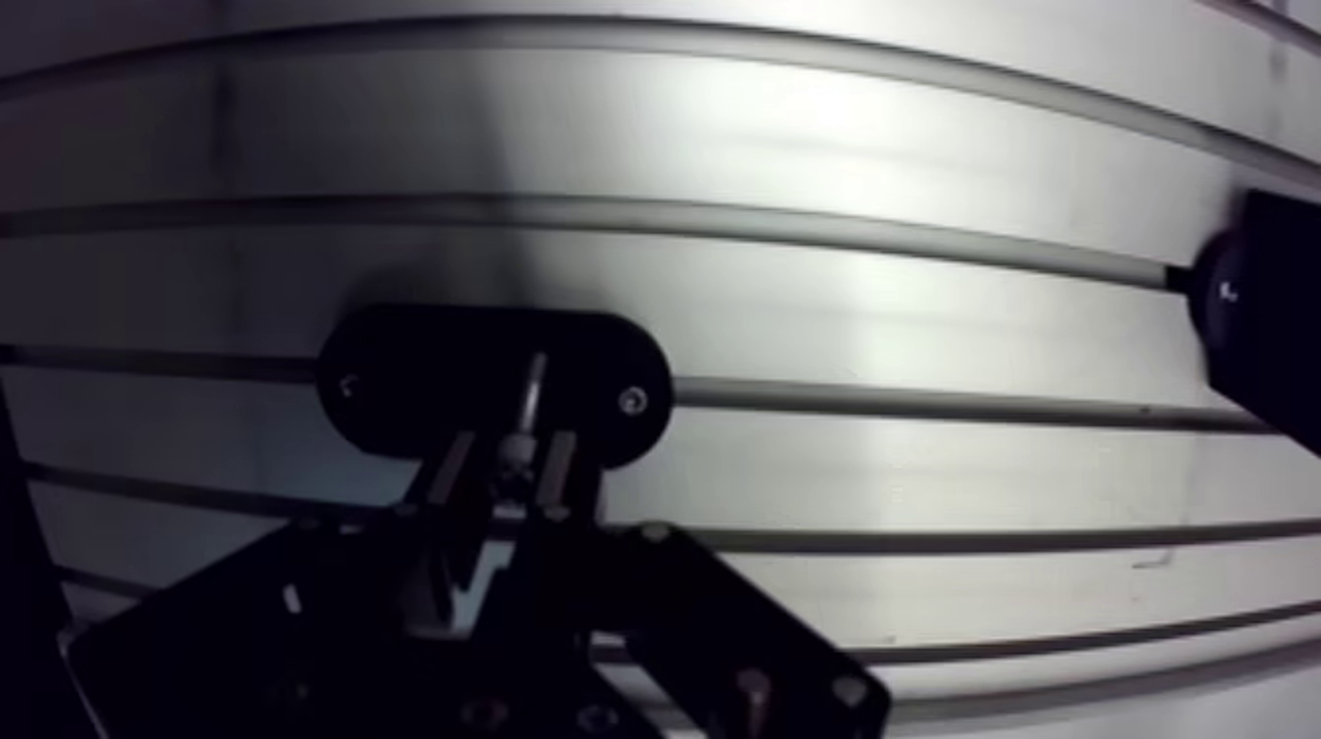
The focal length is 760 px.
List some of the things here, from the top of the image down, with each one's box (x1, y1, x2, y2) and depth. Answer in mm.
1. black plastic part: [1187, 191, 1321, 454], 190 mm
2. black plastic part: [1164, 265, 1193, 295], 212 mm
3. black plastic part: [316, 305, 674, 468], 205 mm

